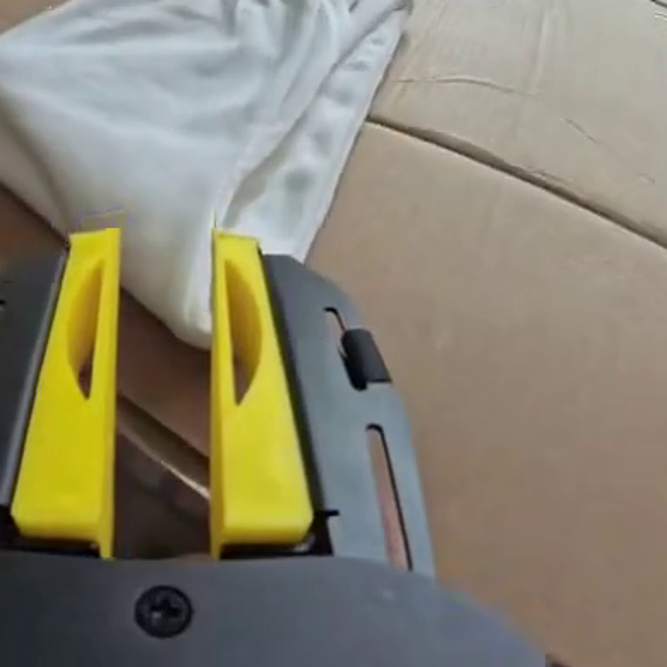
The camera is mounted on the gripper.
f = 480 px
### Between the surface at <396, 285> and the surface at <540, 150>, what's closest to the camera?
The surface at <396, 285>.

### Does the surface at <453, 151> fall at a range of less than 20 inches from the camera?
No.

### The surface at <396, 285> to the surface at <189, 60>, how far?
17.9 inches.

